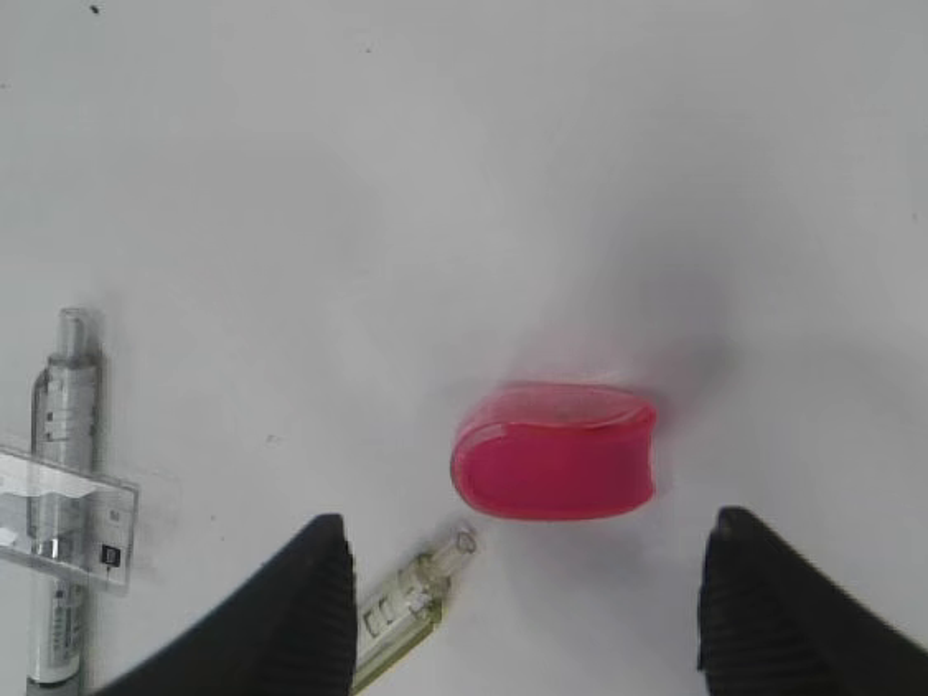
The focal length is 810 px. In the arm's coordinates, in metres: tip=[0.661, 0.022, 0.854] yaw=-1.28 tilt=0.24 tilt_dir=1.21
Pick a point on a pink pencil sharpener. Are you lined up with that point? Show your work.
Pink pencil sharpener: pixel (556, 451)
Where the gripper would land: (551, 458)
Offset right in the image ~ 0.000 m
Offset up in the image ~ 0.001 m
Image right, in the arm's axes = (cos(yaw), sin(yaw)) = (cos(-1.28), sin(-1.28)) = (0.287, -0.958)
Image up, in the arm's axes = (-sin(yaw), cos(yaw)) = (0.958, 0.287)
Move = offset right * image right + offset up * image up = 0.000 * (0.287, -0.958) + 0.001 * (0.958, 0.287) = (0.001, 0.000) m
Goal = tip + move = (0.661, 0.022) + (0.001, 0.000) = (0.662, 0.022) m
Distance to move = sqrt(0.001**2 + 0.000**2) = 0.001 m
Lined up (within 0.02 m)? 0.001 < 0.02, so yes
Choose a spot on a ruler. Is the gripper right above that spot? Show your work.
Ruler: pixel (66, 513)
Where the gripper would land: (551, 458)
Offset right in the image ~ -0.120 m
Offset up in the image ~ -0.030 m
Image right, in the arm's axes = (cos(yaw), sin(yaw)) = (cos(-1.28), sin(-1.28)) = (0.287, -0.958)
Image up, in the arm's axes = (-sin(yaw), cos(yaw)) = (0.958, 0.287)
Move = offset right * image right + offset up * image up = -0.120 * (0.287, -0.958) + (-0.030) * (0.958, 0.287) = (-0.063, 0.106) m
Goal = tip + move = (0.661, 0.022) + (-0.063, 0.106) = (0.598, 0.128) m
Distance to move = sqrt((-0.063)**2 + 0.106**2) = 0.123 m
Lined up (within 0.02 m)? 0.123 >= 0.02, so no
